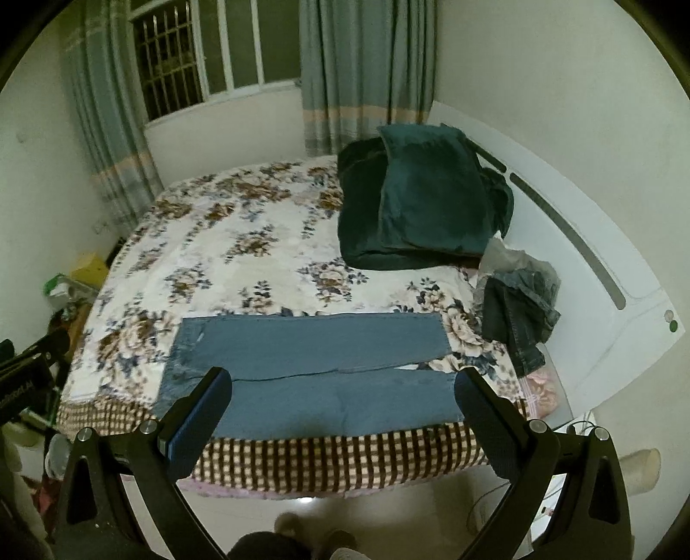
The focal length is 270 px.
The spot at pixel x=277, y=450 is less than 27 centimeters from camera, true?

no

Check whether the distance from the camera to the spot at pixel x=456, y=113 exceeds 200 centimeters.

no

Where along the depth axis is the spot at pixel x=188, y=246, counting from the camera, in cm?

About 100.4 centimeters from the camera.

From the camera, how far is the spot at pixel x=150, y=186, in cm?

That's 161.2 centimeters.

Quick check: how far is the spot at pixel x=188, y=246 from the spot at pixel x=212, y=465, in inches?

Roughly 34.4 inches.

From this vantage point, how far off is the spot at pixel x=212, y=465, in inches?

Approximately 19.4 inches.

